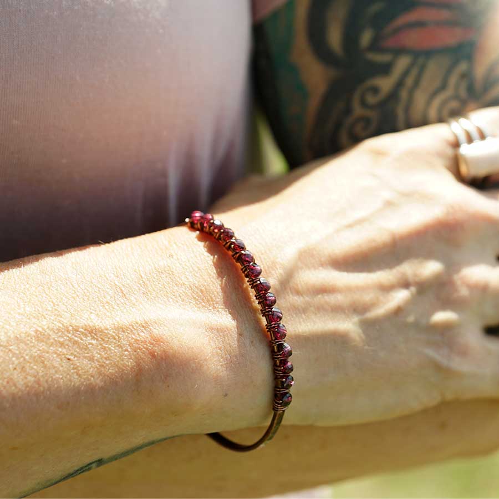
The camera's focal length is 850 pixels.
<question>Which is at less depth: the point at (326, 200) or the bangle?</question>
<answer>bangle</answer>
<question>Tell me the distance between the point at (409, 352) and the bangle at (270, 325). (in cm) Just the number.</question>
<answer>4.3</answer>
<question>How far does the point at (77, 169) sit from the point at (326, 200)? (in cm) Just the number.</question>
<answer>7.0</answer>
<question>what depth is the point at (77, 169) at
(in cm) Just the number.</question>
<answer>22.1</answer>
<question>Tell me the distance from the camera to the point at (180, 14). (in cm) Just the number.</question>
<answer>22.3</answer>
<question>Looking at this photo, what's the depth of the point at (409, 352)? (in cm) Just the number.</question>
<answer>22.7</answer>
